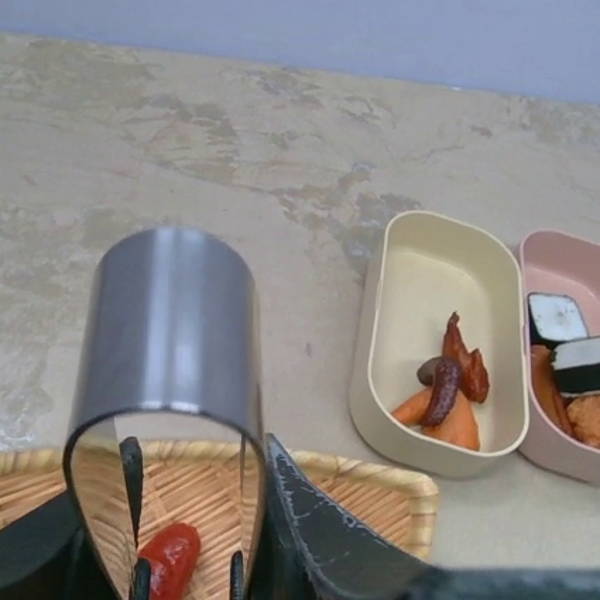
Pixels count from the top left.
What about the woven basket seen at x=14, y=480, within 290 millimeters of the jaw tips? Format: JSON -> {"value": true}
